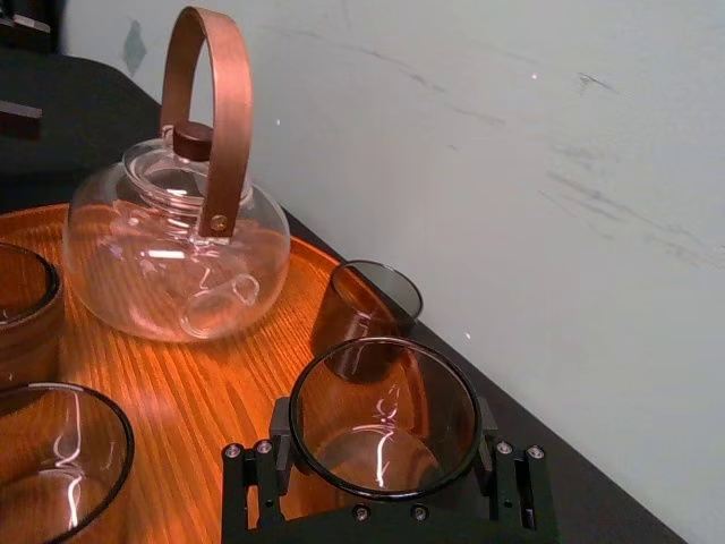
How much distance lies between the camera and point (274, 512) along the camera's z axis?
0.137 m

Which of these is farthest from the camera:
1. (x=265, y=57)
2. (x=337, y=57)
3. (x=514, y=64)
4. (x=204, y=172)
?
(x=265, y=57)

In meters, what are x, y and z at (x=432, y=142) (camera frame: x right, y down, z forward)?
(0.055, -0.112, 0.366)

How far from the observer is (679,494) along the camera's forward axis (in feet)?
0.973

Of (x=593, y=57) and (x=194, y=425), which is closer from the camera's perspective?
(x=194, y=425)

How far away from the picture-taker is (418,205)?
388mm

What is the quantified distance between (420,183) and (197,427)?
10.04 inches

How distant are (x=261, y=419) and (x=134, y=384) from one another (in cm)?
7.6

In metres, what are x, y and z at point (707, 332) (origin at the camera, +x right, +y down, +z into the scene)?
(0.208, 0.033, 0.269)

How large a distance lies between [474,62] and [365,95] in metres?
0.108

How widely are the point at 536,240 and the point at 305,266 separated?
19.8 centimetres

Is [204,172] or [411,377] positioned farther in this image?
[204,172]

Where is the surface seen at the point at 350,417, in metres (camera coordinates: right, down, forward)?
(-0.006, 0.061, 0.196)

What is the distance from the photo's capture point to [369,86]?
39.5 cm

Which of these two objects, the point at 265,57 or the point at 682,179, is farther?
the point at 265,57

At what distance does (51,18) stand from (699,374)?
112.3cm

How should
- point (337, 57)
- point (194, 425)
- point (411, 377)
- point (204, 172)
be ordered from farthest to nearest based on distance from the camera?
point (337, 57), point (204, 172), point (194, 425), point (411, 377)

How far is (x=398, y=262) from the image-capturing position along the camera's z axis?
0.416m

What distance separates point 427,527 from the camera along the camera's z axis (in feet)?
0.393

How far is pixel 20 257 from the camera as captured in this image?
23.3 cm

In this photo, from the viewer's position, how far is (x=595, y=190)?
0.963 ft

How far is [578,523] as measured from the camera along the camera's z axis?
27.7 centimetres

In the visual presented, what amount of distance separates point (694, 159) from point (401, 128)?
213mm
